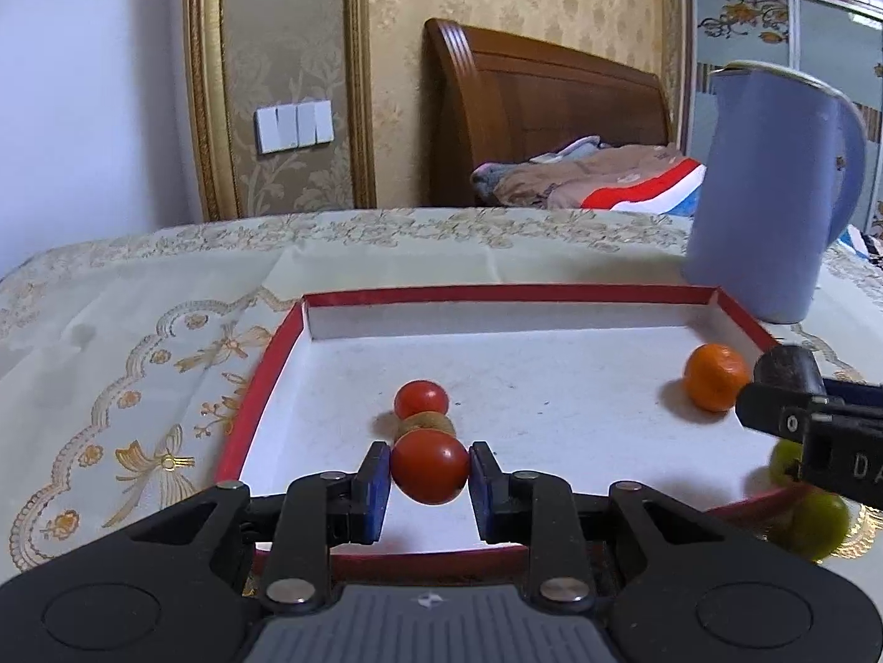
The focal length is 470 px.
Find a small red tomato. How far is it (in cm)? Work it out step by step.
Location: (427, 459)
Edges: (412, 498), (445, 432)
Span in the image = √((445 - 412)² + (498 - 432)²) = 74 px
Actual span ≈ 2.3 cm
Distance = focal length × actual span / span in the image = 470 × 2.3 / 74 = 14.6 cm
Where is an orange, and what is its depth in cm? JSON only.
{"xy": [715, 375], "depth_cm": 23.6}
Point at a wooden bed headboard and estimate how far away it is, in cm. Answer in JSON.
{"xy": [518, 99], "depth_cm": 123.8}
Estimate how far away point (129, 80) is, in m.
0.643
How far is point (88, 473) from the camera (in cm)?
20.7
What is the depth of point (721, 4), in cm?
225.5
